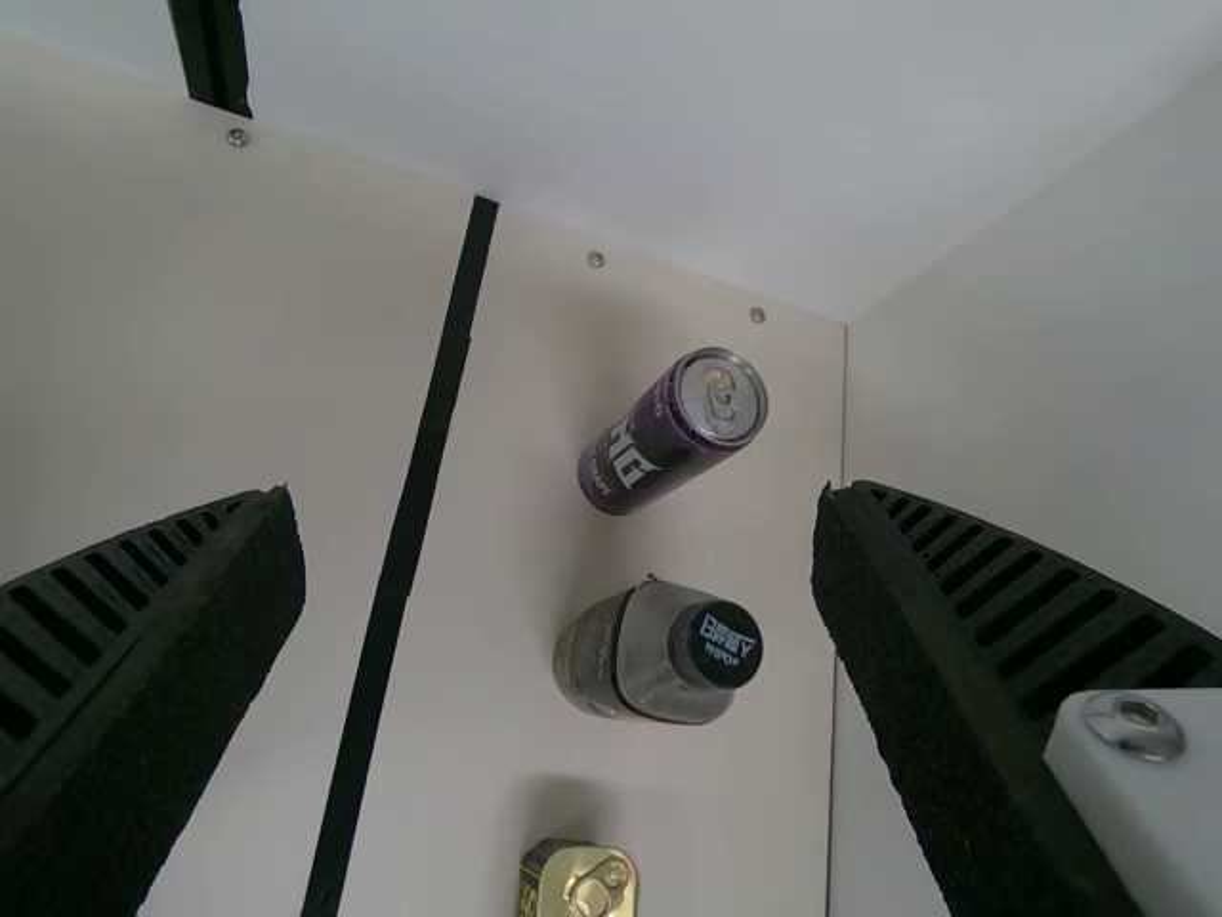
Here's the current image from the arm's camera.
Q: Confirm or deny: the can @ (701, 411) is wider than 0.04 m.
A: Yes
Q: How far away from the viewer does the black-capped bottle sit, in m?
A: 0.341
Q: I'd like the distance from the camera to the can @ (701, 411). In m, please.
A: 0.380
Q: Length of the straight line joining the black strip @ (210, 33) and the can @ (701, 411), in m?
A: 0.373
